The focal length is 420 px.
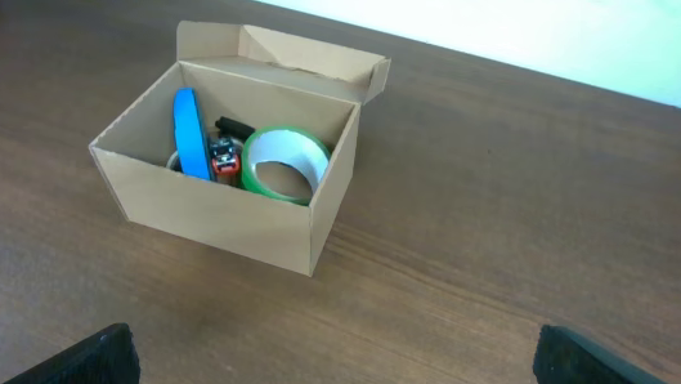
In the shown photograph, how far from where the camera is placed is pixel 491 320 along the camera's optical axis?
367 mm

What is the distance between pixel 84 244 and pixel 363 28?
51.1 centimetres

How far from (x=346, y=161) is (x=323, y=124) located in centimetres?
4.5

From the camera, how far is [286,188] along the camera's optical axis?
441mm

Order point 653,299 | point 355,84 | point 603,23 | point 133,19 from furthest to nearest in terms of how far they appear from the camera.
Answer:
1. point 133,19
2. point 603,23
3. point 355,84
4. point 653,299

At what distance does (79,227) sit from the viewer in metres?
0.403

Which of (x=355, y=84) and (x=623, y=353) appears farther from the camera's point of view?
(x=355, y=84)

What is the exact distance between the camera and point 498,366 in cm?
34.1

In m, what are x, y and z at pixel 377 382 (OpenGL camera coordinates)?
(0.030, -0.150, -0.328)

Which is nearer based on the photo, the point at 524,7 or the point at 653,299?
the point at 653,299

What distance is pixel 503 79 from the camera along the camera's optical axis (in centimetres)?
61.1

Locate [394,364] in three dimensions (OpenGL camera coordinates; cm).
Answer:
(4.4, -13.9, -33.8)

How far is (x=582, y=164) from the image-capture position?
1.654ft

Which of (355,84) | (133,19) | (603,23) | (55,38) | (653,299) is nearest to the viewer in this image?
(653,299)

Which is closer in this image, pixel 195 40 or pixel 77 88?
pixel 195 40

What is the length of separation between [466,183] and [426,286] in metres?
0.144

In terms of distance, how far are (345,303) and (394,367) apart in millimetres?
67

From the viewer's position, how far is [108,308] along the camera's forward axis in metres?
0.353

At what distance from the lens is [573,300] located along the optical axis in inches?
15.13

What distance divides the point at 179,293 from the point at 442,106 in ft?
1.299

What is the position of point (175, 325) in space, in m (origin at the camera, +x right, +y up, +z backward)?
(-0.137, -0.111, -0.347)

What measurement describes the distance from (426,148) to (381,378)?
10.78 inches

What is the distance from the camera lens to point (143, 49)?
1.978ft
